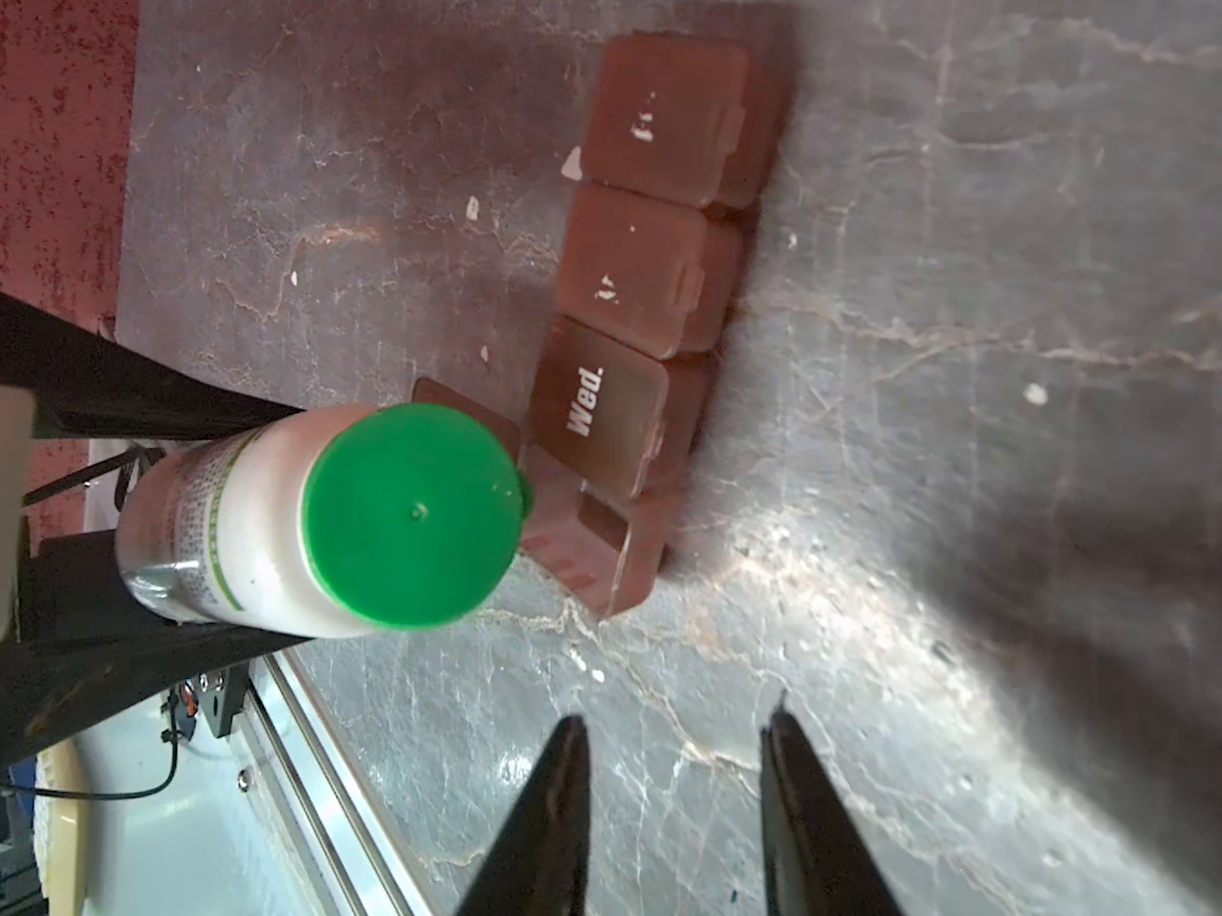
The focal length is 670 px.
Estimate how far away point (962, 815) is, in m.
0.119
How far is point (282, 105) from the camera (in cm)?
31.5
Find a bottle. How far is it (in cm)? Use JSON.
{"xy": [341, 523], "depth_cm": 12.3}
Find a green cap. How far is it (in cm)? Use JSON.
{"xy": [413, 485], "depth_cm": 12.6}
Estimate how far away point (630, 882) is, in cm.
17.2
